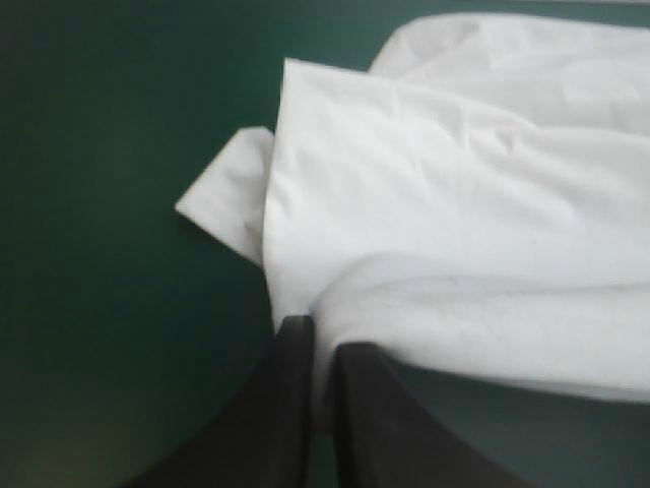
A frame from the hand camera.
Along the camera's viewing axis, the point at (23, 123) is 35.7 cm out.
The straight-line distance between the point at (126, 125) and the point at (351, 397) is 33.1 cm.
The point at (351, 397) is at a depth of 8.2 cm.
